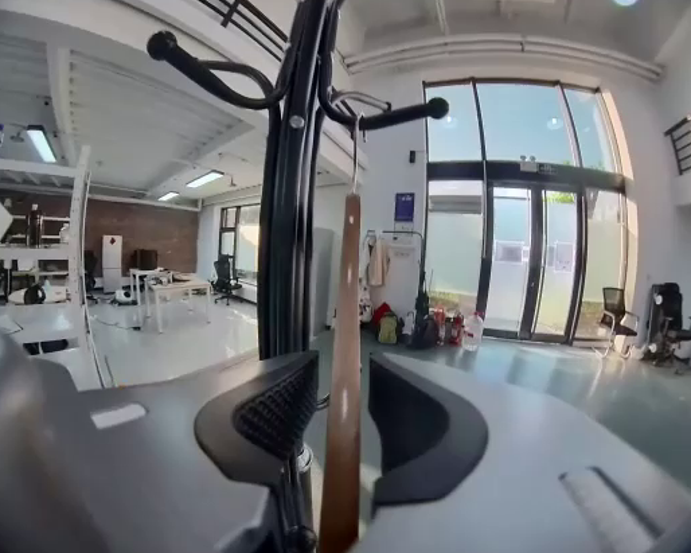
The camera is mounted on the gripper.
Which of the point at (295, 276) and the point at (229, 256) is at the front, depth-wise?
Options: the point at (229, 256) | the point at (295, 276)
the point at (295, 276)
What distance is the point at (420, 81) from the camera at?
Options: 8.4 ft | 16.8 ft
8.4 ft
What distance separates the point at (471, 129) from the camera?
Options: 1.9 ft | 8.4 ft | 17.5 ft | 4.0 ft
8.4 ft
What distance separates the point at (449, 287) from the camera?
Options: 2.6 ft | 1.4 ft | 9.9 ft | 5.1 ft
9.9 ft
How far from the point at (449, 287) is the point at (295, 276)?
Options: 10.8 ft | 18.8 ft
10.8 ft
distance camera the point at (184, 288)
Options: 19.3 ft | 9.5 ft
9.5 ft
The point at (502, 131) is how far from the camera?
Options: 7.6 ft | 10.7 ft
7.6 ft
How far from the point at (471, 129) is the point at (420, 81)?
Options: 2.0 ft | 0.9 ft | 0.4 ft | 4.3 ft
4.3 ft
